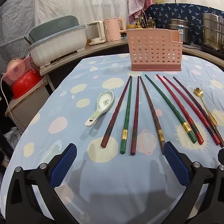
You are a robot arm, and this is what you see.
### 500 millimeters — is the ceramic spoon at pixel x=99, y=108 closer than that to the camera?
Yes

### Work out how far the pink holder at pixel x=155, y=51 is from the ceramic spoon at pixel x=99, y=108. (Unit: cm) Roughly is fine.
24 centimeters

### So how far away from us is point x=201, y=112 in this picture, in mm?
154 millimeters

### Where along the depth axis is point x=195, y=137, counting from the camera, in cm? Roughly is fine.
12 centimeters

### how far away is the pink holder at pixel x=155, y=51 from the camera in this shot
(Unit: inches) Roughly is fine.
11 inches

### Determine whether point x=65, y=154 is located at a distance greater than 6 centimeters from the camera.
Yes

